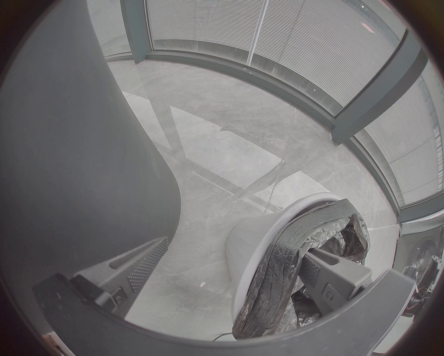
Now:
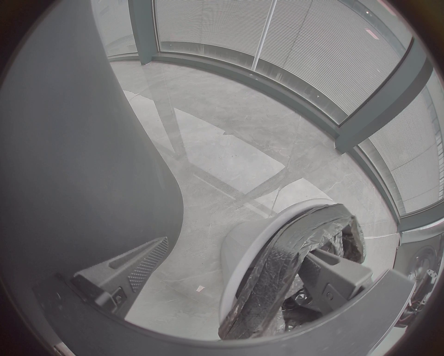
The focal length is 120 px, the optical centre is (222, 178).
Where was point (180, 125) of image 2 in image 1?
[175, 120]
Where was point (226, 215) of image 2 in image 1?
[223, 207]
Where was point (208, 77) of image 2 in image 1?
[202, 72]
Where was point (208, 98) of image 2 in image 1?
[203, 93]
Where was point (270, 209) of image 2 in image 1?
[267, 201]
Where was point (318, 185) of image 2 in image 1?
[315, 175]
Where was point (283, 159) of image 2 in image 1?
[279, 150]
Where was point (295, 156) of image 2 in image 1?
[291, 147]
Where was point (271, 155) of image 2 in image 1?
[267, 147]
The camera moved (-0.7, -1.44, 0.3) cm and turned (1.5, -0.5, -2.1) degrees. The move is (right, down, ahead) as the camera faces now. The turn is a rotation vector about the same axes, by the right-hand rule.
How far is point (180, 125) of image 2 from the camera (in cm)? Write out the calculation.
Same point in image 1: (175, 120)
Lens distortion: too large to triangulate
Estimated depth ~ 41.1 cm
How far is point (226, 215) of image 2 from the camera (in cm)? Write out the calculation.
Same point in image 1: (223, 207)
Lens distortion: small
Without the rotation = (223, 207) rotated by (-1.5, 0.5, 2.1) degrees = (223, 210)
Parallax in y = 210 - 215 = -5 px, too small to triangulate
Estimated depth ~ 33.2 cm
